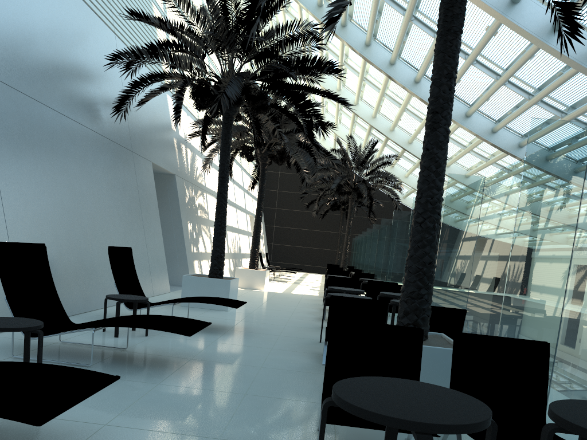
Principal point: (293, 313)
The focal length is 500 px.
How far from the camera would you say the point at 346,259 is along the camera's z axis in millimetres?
23623

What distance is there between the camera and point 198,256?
1602 centimetres

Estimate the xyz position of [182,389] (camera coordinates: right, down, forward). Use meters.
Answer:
(-1.02, 0.70, 4.59)

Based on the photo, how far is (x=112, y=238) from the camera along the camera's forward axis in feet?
31.7

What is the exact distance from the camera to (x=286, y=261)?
3525cm

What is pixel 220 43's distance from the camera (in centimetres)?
915

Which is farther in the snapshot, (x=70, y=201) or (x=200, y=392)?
(x=70, y=201)

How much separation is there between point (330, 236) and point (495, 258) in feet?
95.4

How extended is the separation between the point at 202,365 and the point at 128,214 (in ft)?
20.5

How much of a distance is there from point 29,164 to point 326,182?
50.7ft

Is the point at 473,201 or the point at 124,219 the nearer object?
the point at 473,201

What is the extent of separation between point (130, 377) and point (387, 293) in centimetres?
550

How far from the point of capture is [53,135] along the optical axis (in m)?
7.89

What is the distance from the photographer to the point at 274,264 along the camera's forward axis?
35340 mm

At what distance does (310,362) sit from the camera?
20.5ft

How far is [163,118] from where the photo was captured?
545 inches

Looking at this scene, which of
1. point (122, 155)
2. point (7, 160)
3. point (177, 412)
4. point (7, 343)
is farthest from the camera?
point (122, 155)

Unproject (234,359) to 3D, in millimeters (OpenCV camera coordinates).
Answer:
(-706, 559, 6003)

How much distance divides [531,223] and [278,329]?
16.5 feet

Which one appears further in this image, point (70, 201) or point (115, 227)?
point (115, 227)

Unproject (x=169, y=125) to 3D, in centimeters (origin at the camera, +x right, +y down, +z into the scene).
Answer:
(-357, -540, 1437)

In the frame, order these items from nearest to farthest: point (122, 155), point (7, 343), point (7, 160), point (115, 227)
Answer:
point (7, 343) → point (7, 160) → point (115, 227) → point (122, 155)

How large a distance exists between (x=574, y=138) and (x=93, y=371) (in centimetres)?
415
